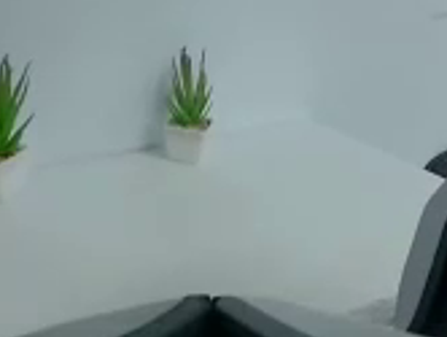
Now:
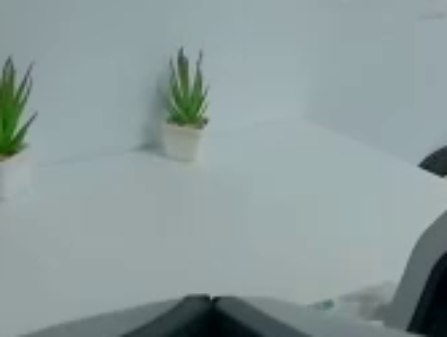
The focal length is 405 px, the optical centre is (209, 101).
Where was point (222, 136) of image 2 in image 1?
[225, 137]
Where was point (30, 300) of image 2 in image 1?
[24, 310]
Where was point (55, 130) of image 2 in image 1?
[53, 131]
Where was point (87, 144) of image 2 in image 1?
[86, 145]
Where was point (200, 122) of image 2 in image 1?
[203, 123]
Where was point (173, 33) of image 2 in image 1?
[174, 33]
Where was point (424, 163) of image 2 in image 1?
[429, 165]
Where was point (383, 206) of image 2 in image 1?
[387, 206]
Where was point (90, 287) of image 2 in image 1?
[86, 297]
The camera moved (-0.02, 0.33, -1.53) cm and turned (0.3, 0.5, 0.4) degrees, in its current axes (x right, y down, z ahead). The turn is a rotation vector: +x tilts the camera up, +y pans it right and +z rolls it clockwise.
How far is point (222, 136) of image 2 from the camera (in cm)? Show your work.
Same point in image 1: (225, 137)
Lens distortion: small
Without the rotation = (225, 137) rotated by (-0.3, -0.5, -0.4) degrees = (222, 139)
Shift in y = 139 - 136 = 3 px, too small to triangulate
Depth by eye ≈ 57.9 cm
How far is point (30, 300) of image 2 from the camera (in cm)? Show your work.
Same point in image 1: (24, 310)
Lens distortion: too large to triangulate
Depth by eye ≈ 26.1 cm
